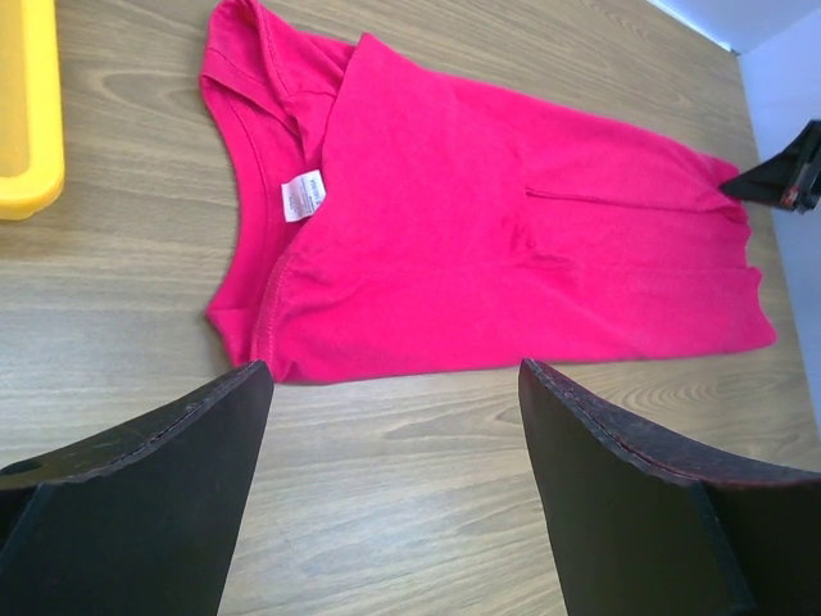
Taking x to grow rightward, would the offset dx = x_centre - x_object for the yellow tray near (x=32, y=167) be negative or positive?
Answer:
Positive.
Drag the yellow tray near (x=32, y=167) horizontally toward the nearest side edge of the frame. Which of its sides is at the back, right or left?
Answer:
Right.
